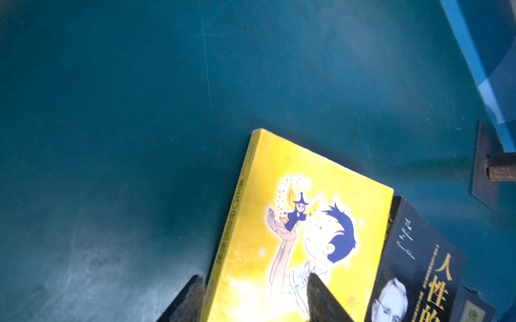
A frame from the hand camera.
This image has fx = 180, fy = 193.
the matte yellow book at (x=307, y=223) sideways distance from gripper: 4.3 centimeters to the right.
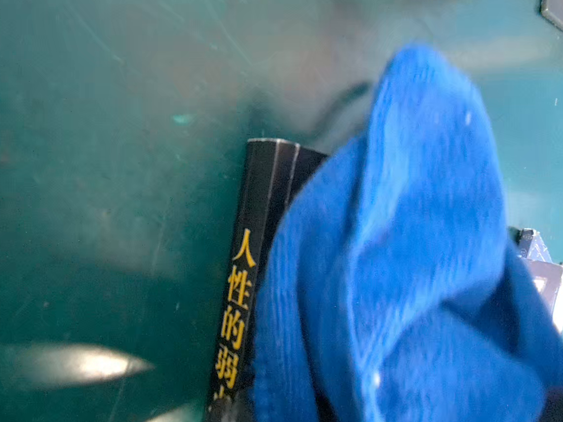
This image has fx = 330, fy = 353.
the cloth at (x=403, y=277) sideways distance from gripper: 3.8 centimeters to the right.
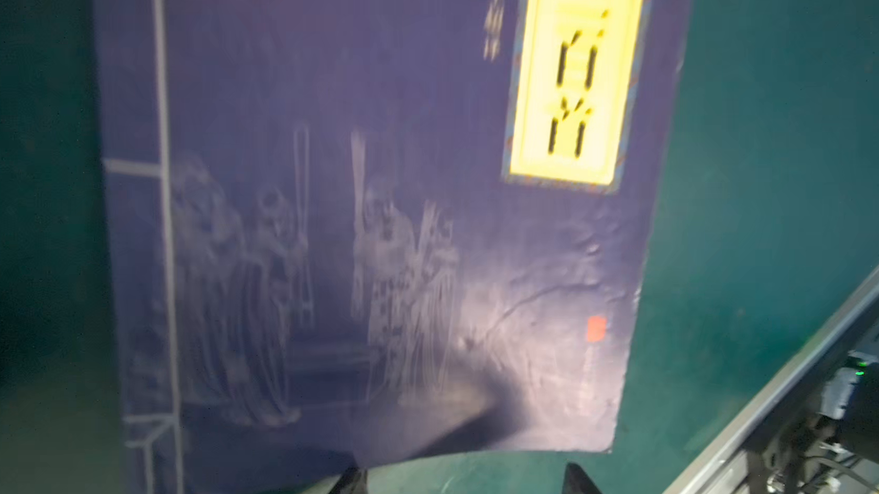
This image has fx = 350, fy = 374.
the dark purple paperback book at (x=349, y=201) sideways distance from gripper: 2.7 centimeters to the left.
